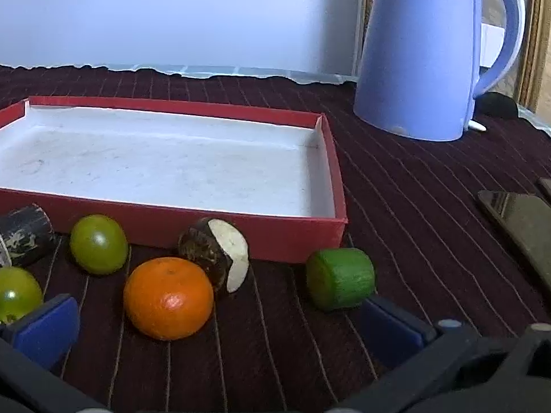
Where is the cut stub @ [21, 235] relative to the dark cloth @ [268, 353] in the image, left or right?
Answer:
left
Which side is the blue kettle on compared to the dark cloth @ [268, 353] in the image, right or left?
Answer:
right
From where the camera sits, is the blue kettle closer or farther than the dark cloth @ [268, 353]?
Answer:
farther
